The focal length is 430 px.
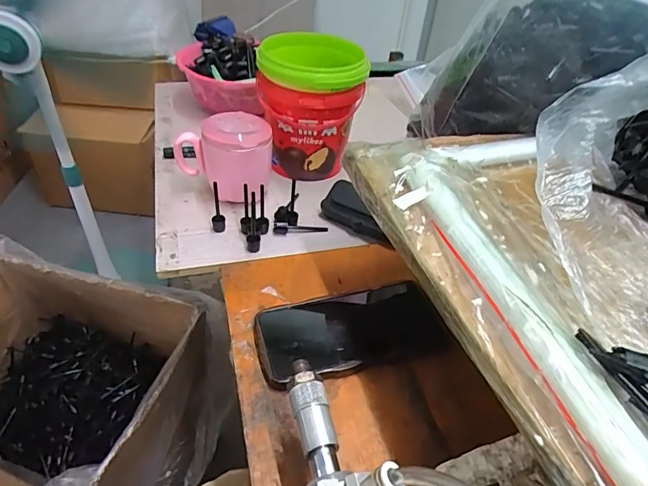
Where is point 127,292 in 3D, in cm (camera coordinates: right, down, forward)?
(-34.9, 8.8, 77.1)

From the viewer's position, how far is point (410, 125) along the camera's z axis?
0.56 metres

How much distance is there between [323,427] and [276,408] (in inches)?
3.57

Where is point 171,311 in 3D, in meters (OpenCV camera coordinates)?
(-0.275, 0.124, 0.784)

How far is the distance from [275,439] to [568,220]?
257mm

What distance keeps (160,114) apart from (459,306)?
581mm

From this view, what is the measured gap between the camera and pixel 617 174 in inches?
13.36

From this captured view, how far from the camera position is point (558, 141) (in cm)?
29.5

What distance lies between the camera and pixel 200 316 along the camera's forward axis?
0.74 meters

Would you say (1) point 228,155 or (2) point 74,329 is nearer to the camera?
(1) point 228,155

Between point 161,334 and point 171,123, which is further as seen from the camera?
point 161,334

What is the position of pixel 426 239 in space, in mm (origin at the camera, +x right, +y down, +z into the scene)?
(68, -2, 289)

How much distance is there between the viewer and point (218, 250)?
0.48 m

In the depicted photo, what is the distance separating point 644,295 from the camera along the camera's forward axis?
0.865 ft

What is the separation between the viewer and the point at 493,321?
0.760 feet

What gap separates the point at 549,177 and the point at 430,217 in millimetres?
83

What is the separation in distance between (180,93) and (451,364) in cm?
62.2

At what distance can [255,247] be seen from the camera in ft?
1.55

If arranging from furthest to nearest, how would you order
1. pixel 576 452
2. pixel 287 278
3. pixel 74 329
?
1. pixel 74 329
2. pixel 287 278
3. pixel 576 452

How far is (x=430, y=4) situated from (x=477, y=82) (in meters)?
1.42

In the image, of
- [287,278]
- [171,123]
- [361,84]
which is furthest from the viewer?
[171,123]

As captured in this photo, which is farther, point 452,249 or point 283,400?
point 283,400

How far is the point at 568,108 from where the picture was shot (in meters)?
0.28
